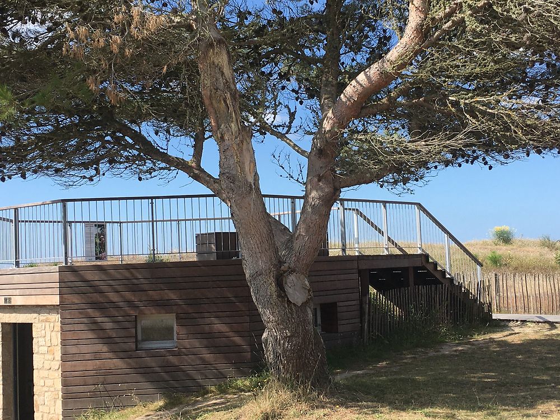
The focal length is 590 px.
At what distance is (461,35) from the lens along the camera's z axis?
927 cm

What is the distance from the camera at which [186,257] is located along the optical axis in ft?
38.6

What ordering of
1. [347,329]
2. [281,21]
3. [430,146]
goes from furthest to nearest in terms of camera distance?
[347,329]
[281,21]
[430,146]

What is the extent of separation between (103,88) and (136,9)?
75.1 inches

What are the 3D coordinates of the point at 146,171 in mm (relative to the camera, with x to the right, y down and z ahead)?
(-2731, -784, 12062)

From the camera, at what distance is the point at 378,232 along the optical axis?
14930 millimetres

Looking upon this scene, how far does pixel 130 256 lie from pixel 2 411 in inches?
191

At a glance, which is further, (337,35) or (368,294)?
(368,294)

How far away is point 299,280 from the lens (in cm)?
955

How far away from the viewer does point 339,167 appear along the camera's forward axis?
32.5 ft

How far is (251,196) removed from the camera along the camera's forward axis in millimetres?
9445

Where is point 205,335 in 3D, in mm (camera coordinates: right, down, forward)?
(-1446, 2449, 11492)

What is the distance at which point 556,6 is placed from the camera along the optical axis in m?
7.93

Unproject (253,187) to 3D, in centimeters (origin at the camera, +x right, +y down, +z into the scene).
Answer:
(-42, -37, 955)

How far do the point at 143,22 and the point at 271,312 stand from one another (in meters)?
4.77

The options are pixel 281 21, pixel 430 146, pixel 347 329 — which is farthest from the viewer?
pixel 347 329

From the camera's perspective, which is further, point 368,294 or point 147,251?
point 368,294

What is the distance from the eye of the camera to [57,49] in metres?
9.13

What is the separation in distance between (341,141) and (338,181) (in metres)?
0.77

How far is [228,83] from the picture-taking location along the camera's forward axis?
9.50 meters

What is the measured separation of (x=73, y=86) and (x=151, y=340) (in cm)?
538

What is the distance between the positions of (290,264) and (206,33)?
3861 mm
